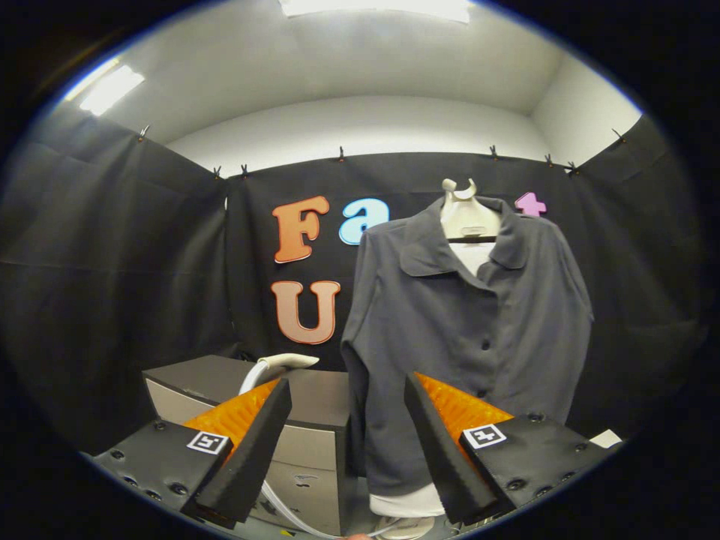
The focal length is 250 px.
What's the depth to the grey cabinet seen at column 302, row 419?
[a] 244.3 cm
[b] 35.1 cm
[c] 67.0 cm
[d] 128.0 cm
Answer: b
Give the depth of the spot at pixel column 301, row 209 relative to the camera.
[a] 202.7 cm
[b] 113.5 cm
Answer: b
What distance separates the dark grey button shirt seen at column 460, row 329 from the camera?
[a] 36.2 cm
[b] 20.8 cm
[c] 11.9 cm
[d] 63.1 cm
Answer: a
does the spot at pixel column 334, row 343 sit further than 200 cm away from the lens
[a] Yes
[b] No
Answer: b
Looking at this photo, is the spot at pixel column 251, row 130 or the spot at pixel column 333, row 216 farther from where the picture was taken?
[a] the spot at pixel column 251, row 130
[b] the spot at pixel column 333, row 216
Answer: a
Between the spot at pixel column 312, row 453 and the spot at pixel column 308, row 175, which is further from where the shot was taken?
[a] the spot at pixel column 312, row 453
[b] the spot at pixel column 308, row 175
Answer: b
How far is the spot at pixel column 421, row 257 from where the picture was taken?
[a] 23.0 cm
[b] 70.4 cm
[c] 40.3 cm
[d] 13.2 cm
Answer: c
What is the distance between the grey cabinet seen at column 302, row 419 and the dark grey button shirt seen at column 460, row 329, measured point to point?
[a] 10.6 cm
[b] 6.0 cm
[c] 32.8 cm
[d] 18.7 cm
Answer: c
